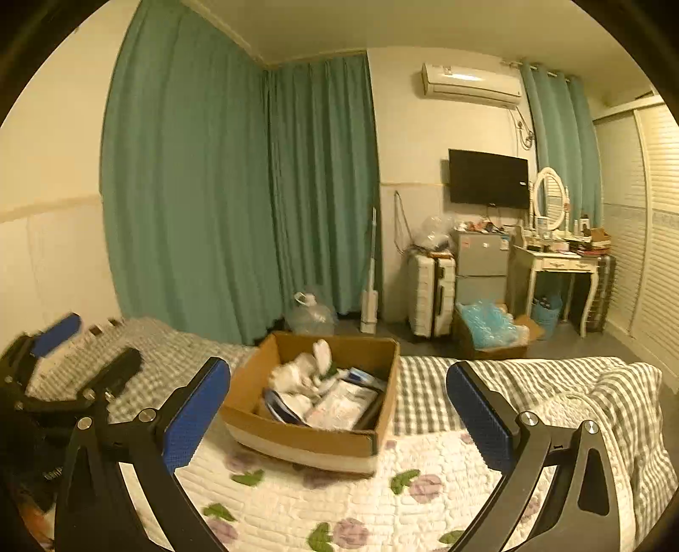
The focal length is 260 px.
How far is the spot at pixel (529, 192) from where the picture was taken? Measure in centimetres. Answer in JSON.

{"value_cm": 160.8}

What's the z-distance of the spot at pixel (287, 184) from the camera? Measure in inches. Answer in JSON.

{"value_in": 80.6}

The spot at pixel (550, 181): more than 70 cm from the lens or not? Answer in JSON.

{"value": true}

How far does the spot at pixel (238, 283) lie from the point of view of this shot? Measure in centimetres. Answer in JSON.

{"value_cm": 162.8}

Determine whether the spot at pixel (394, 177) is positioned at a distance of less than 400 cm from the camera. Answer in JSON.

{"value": true}

